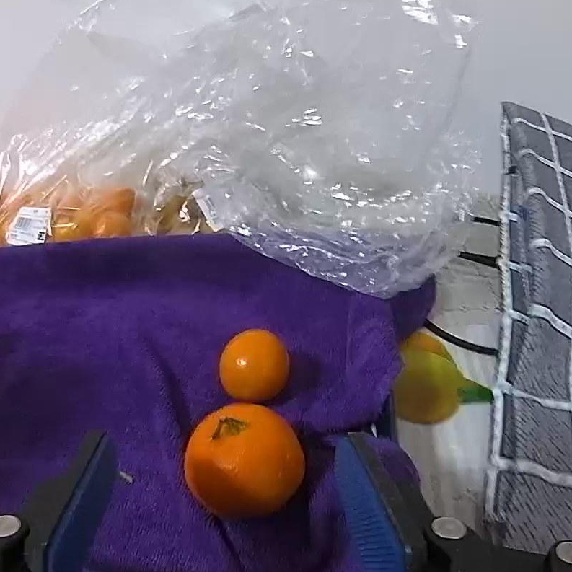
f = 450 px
- more distant of the oval orange fruit at column 243, row 454 / the purple towel: the purple towel
- the oval orange fruit at column 243, row 454 aperture needed: 42 millimetres
- real distance the purple towel at column 107, row 334 to the oval orange fruit at column 243, row 454: 140 millimetres
